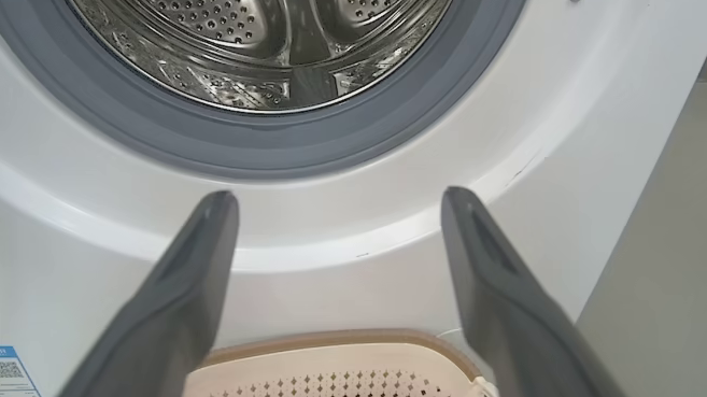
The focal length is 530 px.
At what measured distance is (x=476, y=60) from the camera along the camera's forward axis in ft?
1.17

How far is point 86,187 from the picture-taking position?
393mm

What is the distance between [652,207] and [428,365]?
59.7cm

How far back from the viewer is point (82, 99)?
0.35m

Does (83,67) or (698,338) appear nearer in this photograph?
(83,67)

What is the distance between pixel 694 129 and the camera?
1118 millimetres

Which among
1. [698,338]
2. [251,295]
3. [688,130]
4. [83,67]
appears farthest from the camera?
[688,130]

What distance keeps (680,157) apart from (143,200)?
1.01 meters

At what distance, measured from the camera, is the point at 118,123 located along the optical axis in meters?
0.36

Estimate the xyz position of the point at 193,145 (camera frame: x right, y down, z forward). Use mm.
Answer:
(-119, -39, 385)

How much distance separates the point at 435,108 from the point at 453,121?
2.2 centimetres

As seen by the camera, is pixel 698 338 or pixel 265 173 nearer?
pixel 265 173

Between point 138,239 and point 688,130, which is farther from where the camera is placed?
point 688,130

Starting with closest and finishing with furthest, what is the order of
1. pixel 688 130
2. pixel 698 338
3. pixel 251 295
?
pixel 251 295 → pixel 698 338 → pixel 688 130

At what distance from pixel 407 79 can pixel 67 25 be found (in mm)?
242

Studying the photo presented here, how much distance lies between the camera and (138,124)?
1.201 feet

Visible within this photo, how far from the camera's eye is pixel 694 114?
1154 millimetres

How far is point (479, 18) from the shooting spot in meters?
0.34

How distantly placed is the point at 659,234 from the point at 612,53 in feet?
2.00

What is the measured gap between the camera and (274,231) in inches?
17.51

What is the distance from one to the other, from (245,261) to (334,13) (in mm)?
373

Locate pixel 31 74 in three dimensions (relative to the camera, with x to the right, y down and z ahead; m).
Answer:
(-0.213, -0.081, 0.332)

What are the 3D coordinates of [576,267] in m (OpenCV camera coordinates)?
(0.197, 0.060, 0.486)
